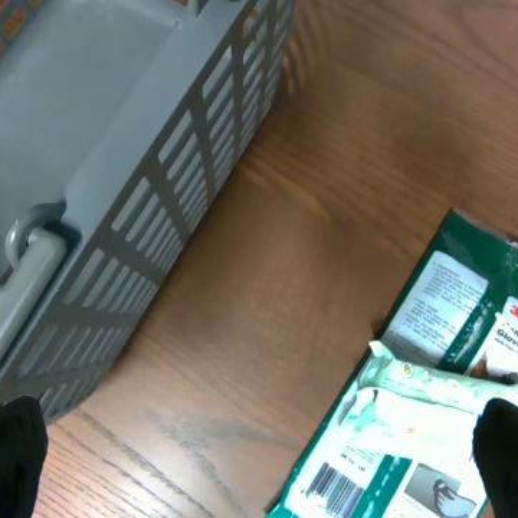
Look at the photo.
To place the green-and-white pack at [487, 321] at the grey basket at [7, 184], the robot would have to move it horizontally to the left in the image.
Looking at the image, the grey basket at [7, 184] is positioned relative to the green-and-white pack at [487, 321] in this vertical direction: up.
